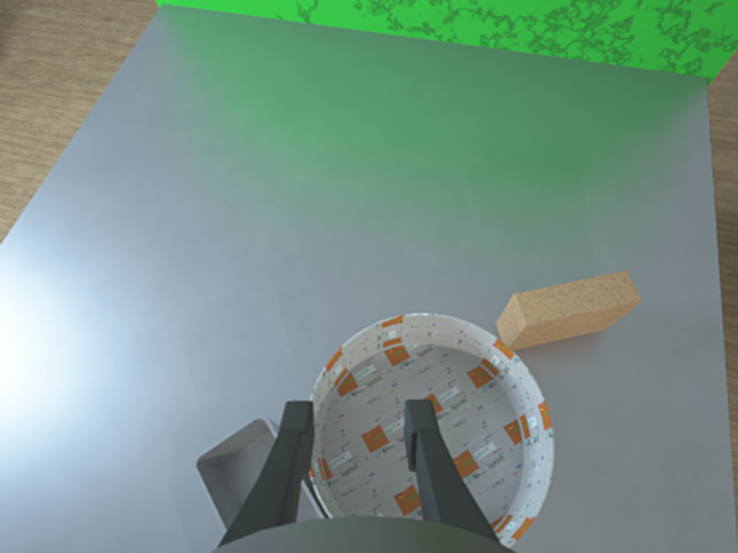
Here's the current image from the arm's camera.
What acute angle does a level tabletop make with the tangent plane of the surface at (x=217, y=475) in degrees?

89 degrees

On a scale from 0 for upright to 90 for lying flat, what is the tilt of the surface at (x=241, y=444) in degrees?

2 degrees

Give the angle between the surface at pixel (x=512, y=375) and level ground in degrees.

90 degrees

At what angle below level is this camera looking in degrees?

64 degrees

